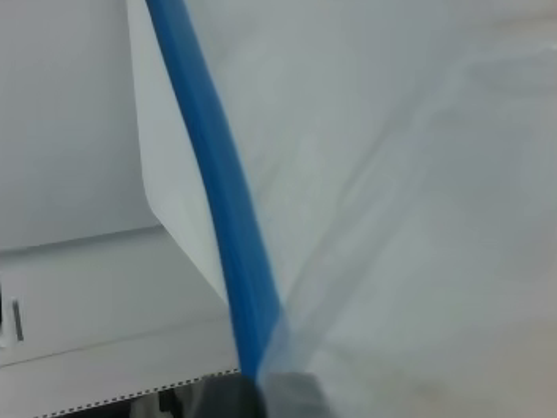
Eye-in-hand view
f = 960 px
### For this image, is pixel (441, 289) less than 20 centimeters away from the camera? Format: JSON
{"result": false}

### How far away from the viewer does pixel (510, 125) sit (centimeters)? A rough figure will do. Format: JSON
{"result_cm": 34}

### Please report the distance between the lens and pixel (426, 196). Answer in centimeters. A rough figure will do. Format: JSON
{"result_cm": 38}

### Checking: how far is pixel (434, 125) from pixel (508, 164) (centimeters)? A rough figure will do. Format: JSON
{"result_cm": 4}

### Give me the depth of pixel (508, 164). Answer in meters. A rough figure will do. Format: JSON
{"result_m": 0.34}

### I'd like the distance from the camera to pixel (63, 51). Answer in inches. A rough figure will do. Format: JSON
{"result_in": 30}

